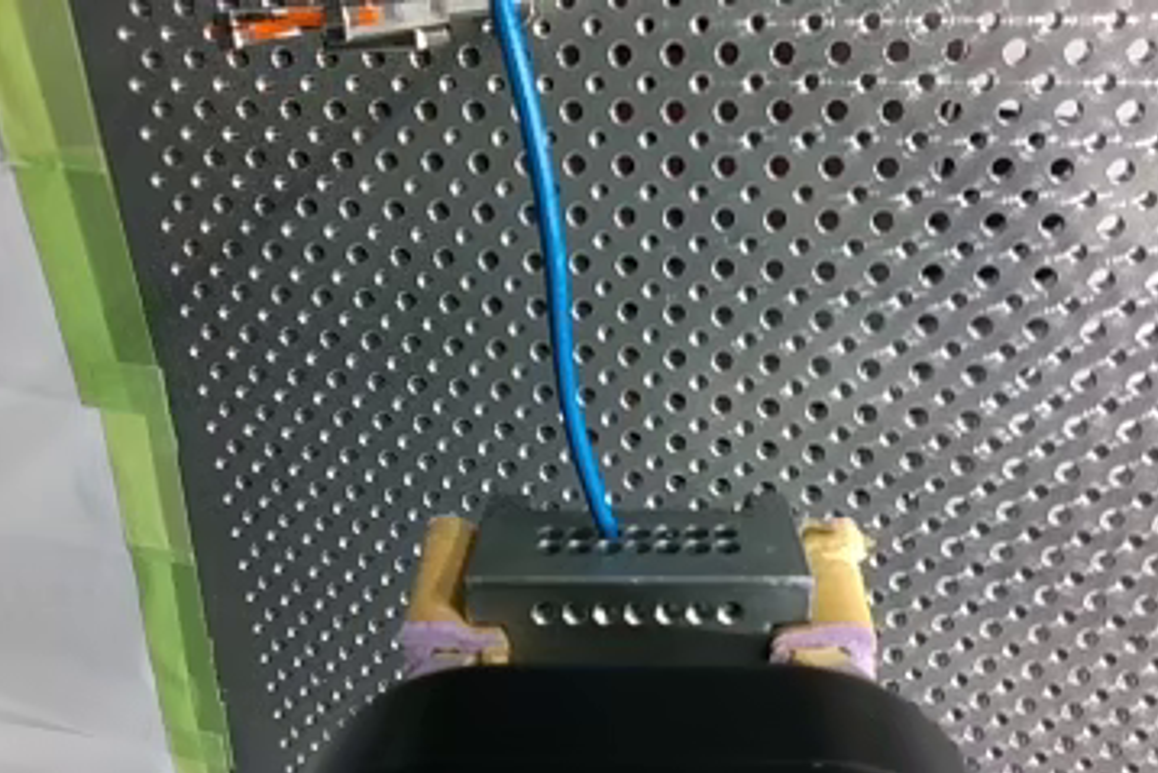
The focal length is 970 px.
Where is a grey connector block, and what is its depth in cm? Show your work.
Location: (674, 593)
Edge pixels: (467, 583), (810, 579)
Span in the image = sqrt((810 - 467)^2 + (583 - 579)^2) = 343 px
Real span: about 4.0 cm
Depth = focal length * real span / span in the image = 970 * 4.0 / 343 = 11.3 cm
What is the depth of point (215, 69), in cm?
40.2
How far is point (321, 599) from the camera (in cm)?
51.3
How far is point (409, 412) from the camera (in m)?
0.45
